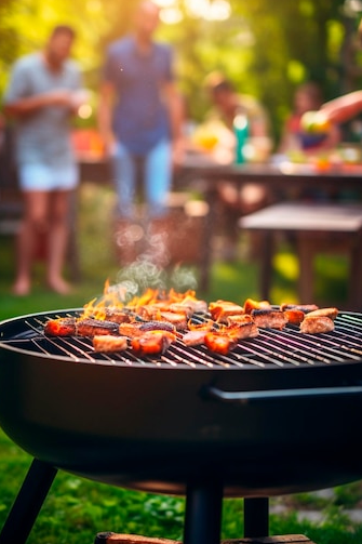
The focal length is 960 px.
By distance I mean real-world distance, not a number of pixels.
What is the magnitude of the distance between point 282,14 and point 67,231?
6088mm

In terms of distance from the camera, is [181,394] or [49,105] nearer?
[181,394]

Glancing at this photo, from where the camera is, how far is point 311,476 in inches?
91.3

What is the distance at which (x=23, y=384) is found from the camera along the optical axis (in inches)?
93.3

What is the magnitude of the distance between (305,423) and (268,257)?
5.41 m

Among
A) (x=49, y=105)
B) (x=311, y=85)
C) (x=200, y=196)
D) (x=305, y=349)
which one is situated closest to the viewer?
(x=305, y=349)

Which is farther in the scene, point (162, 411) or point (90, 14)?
point (90, 14)

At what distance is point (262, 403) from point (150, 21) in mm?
6691

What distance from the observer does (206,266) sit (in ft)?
30.3

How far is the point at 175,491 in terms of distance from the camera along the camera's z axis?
2342mm

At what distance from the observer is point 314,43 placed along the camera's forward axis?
566 inches

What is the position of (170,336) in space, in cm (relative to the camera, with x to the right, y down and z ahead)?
(-3, 17, 257)

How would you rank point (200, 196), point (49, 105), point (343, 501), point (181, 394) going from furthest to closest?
point (200, 196) > point (49, 105) > point (343, 501) > point (181, 394)

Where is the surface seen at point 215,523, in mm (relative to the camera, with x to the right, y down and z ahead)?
(78, 570, 2198)

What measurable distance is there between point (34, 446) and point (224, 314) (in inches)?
28.6

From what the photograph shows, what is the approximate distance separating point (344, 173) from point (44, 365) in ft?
18.5

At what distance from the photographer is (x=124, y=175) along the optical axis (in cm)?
901

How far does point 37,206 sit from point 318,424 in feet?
22.2

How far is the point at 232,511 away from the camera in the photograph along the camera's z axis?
12.4 ft

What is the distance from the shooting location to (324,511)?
381 cm

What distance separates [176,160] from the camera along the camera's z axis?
941 cm

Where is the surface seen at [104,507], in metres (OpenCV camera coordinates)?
(-0.30, 0.93, 3.81)
